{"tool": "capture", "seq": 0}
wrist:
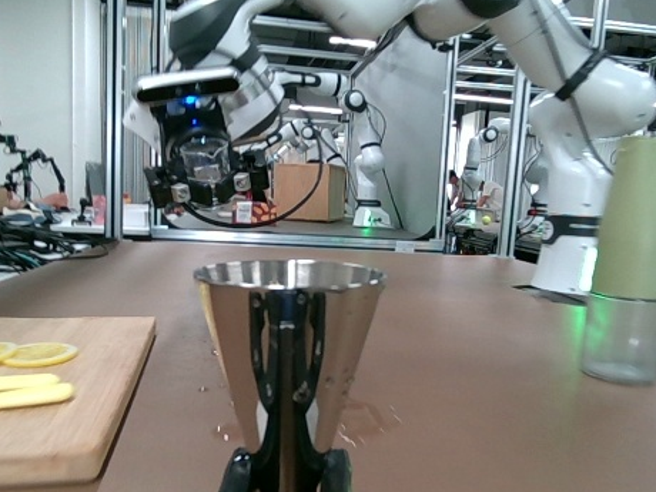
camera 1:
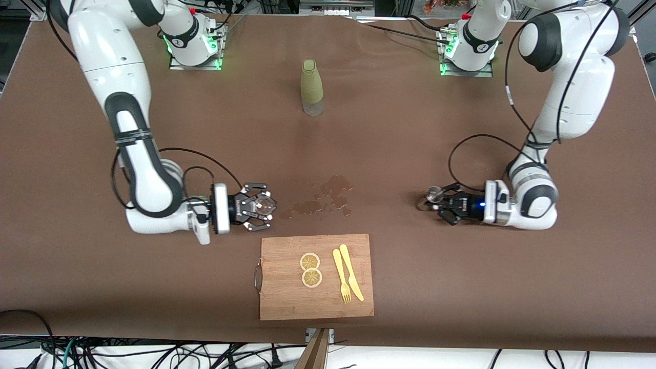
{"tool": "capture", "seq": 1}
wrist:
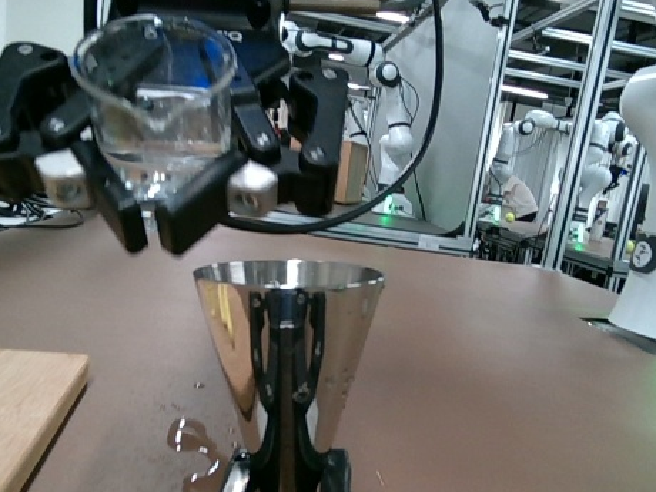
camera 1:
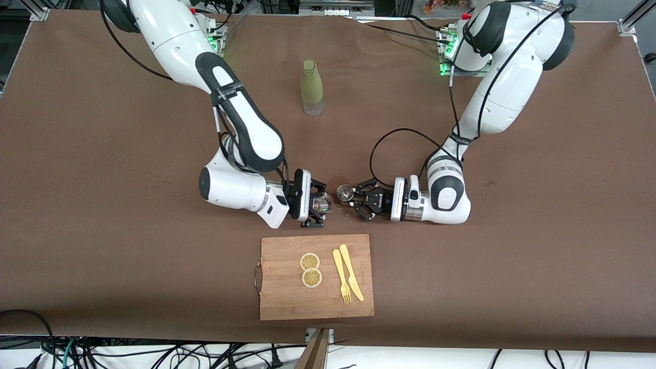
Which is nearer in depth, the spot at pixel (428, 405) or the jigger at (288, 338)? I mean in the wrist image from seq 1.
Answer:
From the camera's viewpoint, the closer of the spot at pixel (428, 405) and the jigger at (288, 338) is the jigger at (288, 338).
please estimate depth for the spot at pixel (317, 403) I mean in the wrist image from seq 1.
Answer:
The z-distance from the camera to the spot at pixel (317, 403) is 12.6 cm.
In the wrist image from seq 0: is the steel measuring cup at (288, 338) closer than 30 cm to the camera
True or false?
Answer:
True
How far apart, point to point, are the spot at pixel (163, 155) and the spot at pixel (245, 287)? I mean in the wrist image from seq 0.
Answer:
The spot at pixel (163, 155) and the spot at pixel (245, 287) are 46.5 cm apart.
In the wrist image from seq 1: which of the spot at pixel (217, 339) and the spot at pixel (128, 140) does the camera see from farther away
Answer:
Of the pair the spot at pixel (217, 339) and the spot at pixel (128, 140), the one farther out is the spot at pixel (128, 140).
